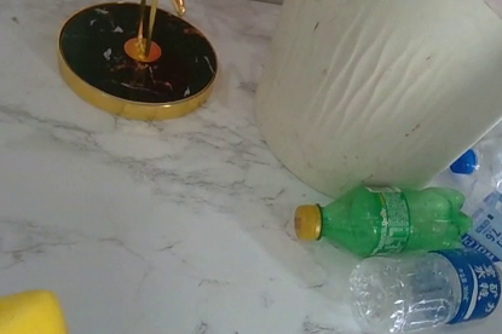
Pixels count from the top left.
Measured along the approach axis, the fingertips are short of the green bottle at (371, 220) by 26.4 cm.
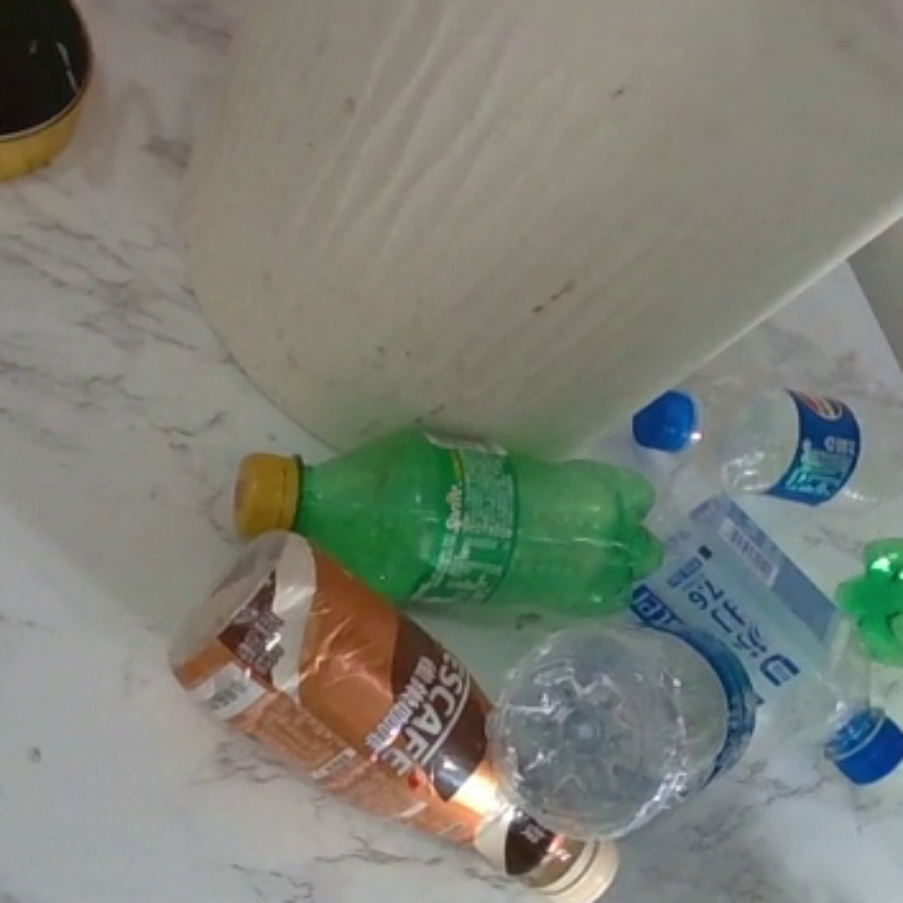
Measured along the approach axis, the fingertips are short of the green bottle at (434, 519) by 23.9 cm.
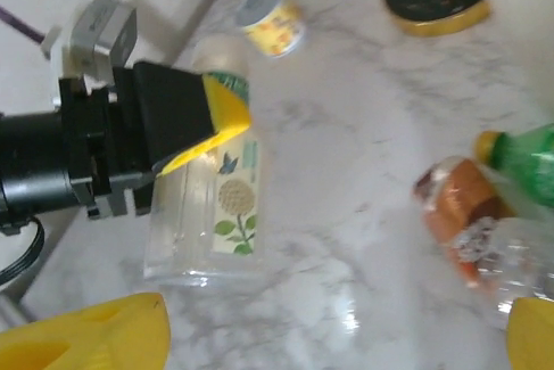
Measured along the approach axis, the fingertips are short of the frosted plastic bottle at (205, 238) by 13.0 cm.
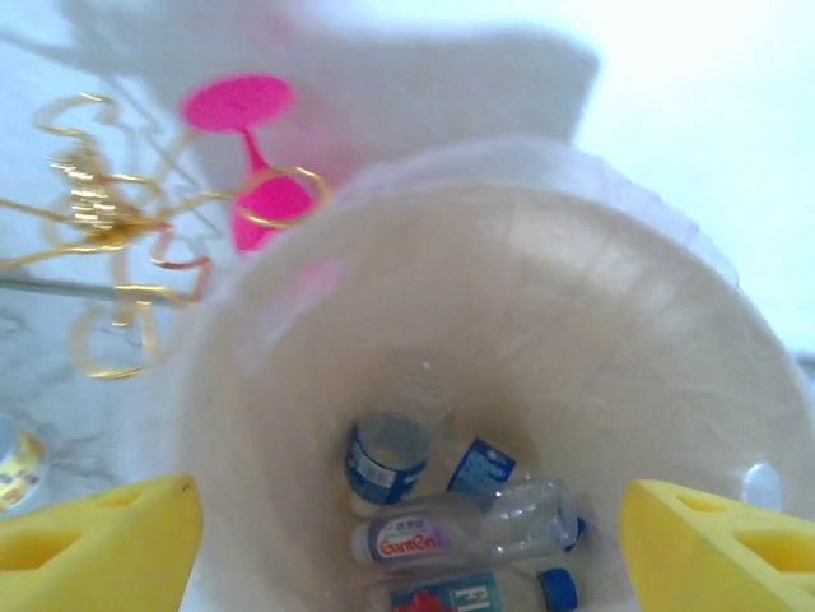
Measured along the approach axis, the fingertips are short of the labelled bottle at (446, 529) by 21.0 cm.
